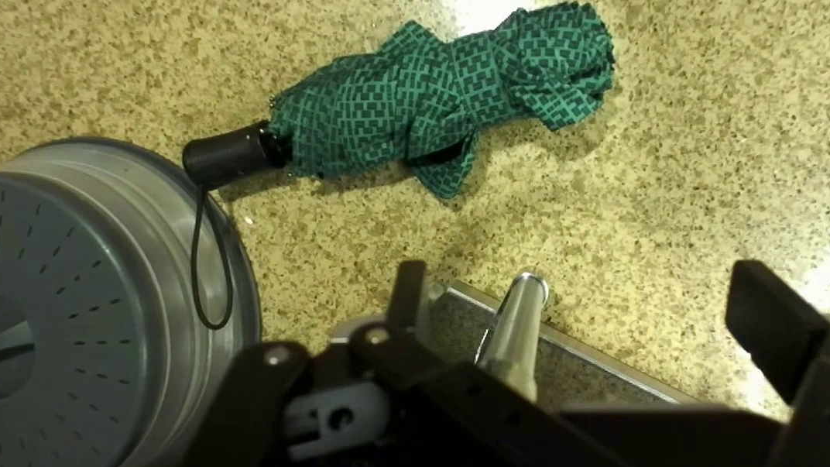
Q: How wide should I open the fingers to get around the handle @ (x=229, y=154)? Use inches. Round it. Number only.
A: 1
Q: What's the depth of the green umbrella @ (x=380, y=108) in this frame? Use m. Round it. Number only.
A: 0.32
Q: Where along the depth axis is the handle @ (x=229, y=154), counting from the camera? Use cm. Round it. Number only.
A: 36
